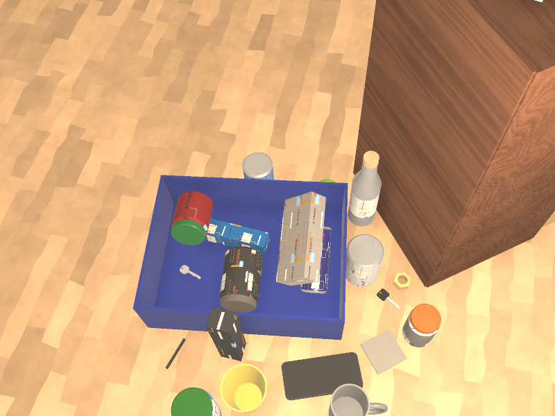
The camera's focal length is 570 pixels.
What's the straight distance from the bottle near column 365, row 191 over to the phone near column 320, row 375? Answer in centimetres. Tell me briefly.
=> The distance is about 37.5 centimeters.
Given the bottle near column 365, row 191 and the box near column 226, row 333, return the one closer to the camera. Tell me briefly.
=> the box
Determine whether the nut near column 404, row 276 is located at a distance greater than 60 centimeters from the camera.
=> Yes.
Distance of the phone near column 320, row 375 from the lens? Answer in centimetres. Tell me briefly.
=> Roughly 111.1 centimeters.
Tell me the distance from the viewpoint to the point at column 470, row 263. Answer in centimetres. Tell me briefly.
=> Close to 119.0 centimeters.
